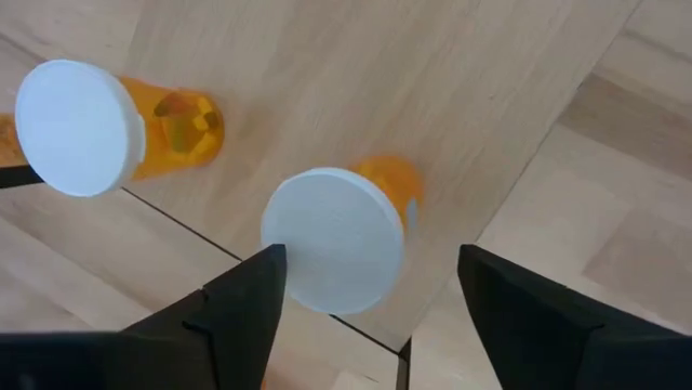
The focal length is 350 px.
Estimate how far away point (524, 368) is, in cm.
7.5
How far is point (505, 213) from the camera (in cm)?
20.0
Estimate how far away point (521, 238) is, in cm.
20.1
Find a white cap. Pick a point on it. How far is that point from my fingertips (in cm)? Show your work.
Where the fingertips would meet: at (377, 257), depth ≈ 10.9 cm
White cap: at (80, 124), depth ≈ 11.6 cm
Ahead = object depth - fingertip depth = 11.6 - 10.9 = 0.7 cm
Right of the fingertips ≈ -9.8 cm
Down from the fingertips ≈ -4.3 cm
Straight-line distance = sqrt(ahead^2 + right^2 + down^2) = sqrt(0.7^2 + (-9.8)^2 + (-4.3)^2) = 10.7 cm
